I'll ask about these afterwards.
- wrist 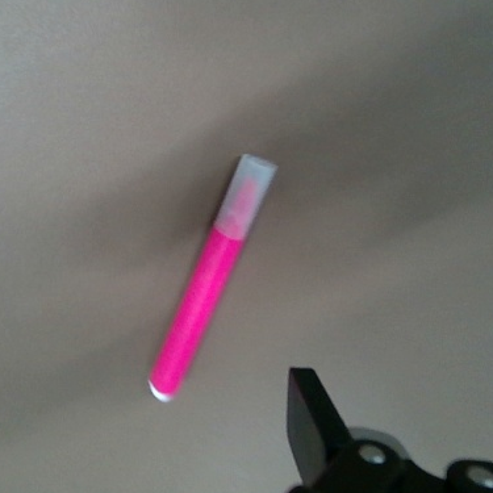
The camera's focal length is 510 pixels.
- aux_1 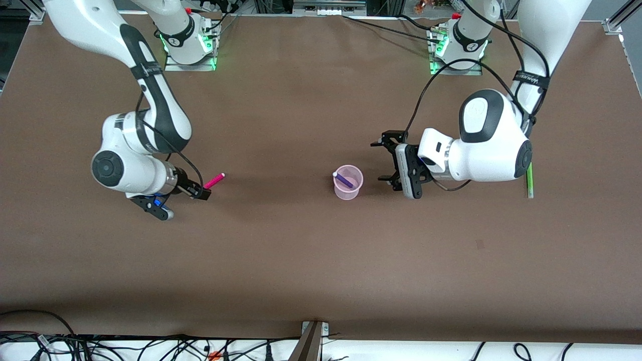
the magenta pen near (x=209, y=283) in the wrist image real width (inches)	0.6
